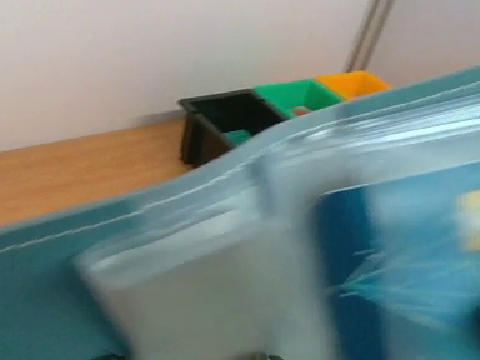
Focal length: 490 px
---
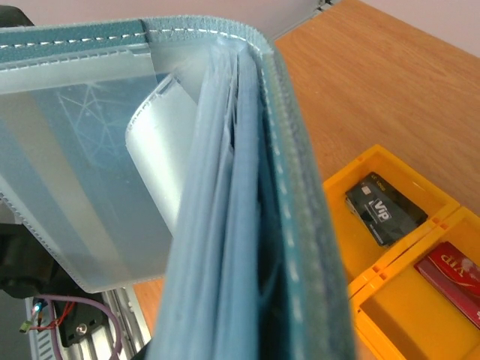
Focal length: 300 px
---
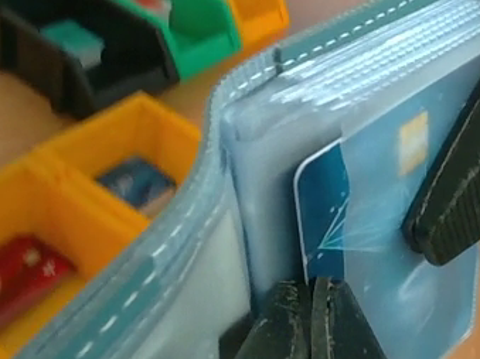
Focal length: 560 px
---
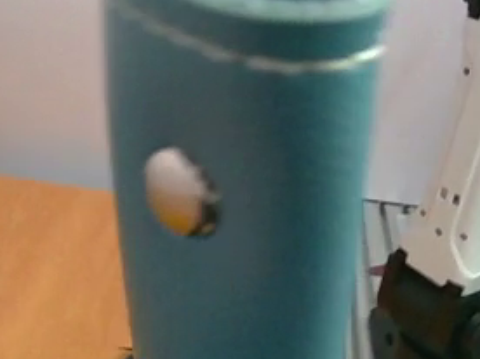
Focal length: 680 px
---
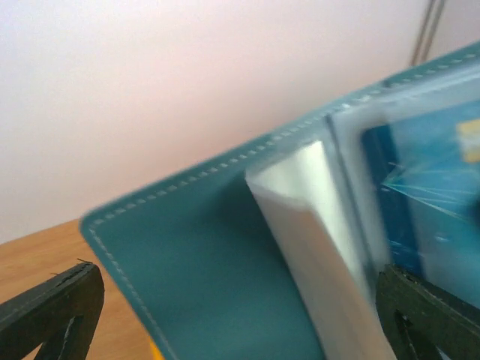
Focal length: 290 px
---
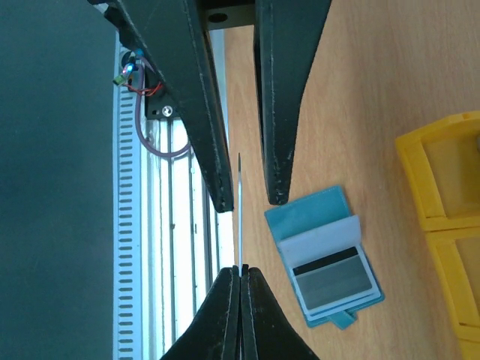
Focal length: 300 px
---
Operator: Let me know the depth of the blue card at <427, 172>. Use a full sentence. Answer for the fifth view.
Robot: The camera sees the blue card at <427, 172> at a depth of 78 mm.
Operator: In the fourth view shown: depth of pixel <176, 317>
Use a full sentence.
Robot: Relative to the camera, pixel <176, 317> sits at a depth of 55 mm.
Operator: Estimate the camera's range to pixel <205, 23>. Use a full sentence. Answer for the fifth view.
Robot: Measured from the camera, pixel <205, 23> is 477 mm away.
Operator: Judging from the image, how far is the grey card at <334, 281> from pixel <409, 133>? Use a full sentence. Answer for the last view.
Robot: The distance separating the grey card at <334, 281> and pixel <409, 133> is roughly 203 mm.
